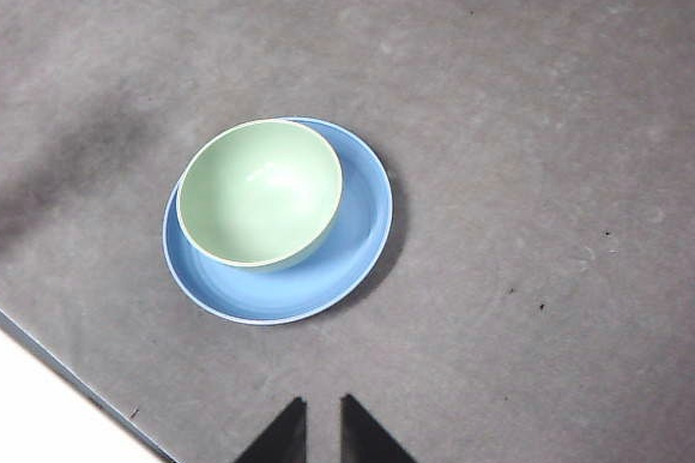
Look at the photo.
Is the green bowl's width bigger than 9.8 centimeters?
Yes
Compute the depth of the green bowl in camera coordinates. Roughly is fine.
49 centimeters.
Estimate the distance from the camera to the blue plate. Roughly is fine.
Close to 45 centimeters.
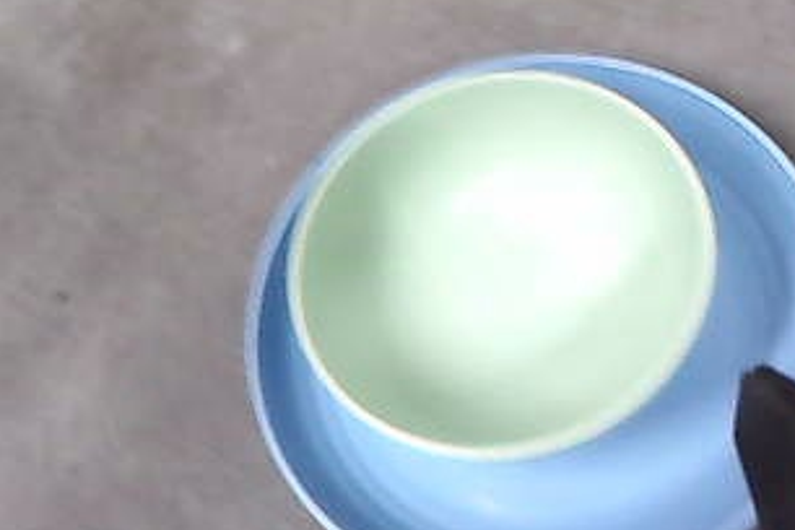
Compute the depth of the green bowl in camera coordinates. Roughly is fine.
43 centimeters.
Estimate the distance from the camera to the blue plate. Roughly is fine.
Close to 38 centimeters.
